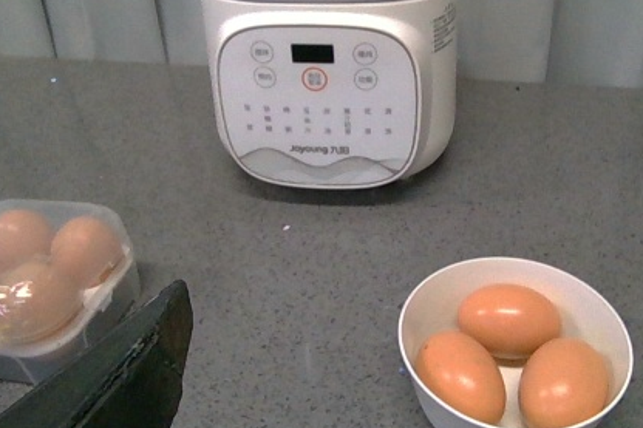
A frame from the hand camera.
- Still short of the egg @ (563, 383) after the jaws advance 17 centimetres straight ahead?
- Nope.
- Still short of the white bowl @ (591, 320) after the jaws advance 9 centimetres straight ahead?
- Yep.
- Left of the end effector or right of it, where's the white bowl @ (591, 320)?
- Right.
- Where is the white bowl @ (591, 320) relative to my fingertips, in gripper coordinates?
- 10.7 centimetres to the right / 17.6 centimetres down / 17.3 centimetres forward.
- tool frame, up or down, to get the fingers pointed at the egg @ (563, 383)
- Down.
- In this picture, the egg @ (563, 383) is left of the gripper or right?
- Right.
